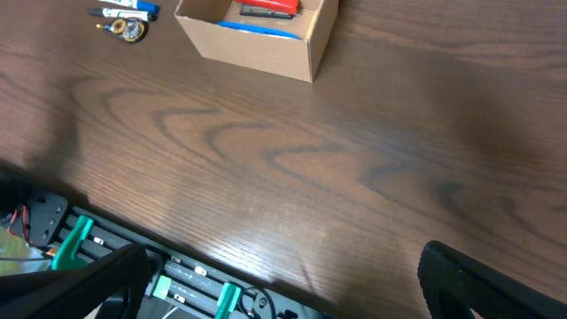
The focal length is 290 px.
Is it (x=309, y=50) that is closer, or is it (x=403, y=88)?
(x=309, y=50)

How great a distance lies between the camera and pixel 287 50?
1.219ft

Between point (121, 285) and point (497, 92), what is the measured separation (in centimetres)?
47.7

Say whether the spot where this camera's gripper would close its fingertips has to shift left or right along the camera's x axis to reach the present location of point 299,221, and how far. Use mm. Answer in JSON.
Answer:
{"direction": "right", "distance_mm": 25}

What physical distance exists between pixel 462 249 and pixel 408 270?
0.227 ft

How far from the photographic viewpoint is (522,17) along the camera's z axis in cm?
41.5

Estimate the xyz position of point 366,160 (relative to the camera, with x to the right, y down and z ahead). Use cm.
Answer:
(11.6, 0.4, 39.0)

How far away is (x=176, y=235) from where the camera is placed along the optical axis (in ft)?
1.31

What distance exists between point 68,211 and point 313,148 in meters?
0.36

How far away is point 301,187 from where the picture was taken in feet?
1.29

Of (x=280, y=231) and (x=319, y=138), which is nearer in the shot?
(x=280, y=231)

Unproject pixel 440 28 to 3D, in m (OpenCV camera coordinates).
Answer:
(0.240, -0.195, 0.429)

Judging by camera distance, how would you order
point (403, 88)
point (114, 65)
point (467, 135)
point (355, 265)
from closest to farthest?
1. point (355, 265)
2. point (467, 135)
3. point (403, 88)
4. point (114, 65)

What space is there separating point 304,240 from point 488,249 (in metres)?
0.22

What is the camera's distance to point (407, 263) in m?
0.35

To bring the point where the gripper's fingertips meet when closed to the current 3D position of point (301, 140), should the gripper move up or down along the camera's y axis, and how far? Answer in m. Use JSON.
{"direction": "up", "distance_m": 0.060}

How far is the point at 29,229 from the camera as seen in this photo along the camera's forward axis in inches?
15.51

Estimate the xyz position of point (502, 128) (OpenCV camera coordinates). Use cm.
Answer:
(29.3, -4.0, 37.6)

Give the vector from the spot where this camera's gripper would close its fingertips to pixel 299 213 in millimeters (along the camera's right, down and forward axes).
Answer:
(25, 38, 289)

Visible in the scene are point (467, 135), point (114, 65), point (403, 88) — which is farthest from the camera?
point (114, 65)

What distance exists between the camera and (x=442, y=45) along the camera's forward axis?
0.42 metres

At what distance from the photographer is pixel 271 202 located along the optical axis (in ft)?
1.29

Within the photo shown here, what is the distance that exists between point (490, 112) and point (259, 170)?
324 millimetres

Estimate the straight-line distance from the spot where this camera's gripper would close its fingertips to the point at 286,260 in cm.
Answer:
29.1

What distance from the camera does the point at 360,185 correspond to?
1.255 feet

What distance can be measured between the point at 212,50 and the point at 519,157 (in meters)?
0.45

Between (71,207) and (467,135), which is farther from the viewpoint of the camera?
(71,207)
